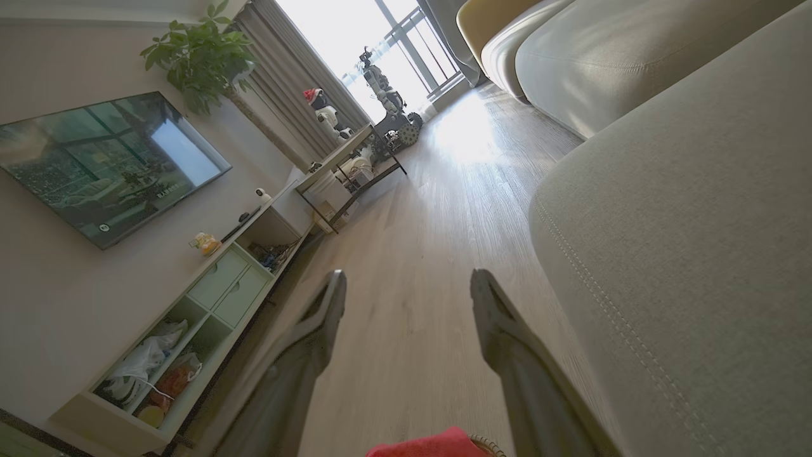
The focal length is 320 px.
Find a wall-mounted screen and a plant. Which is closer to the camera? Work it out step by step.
Wall-mounted screen: at (108, 158), depth ≈ 183.4 cm
Plant: at (196, 57), depth ≈ 254.2 cm
Compare the depths: 183.4 < 254.2
Closer: wall-mounted screen
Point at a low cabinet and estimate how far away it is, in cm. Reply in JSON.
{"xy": [209, 298], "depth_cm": 158.6}
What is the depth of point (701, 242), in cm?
21.4
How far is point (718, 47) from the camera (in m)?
0.46
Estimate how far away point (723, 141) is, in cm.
25.5
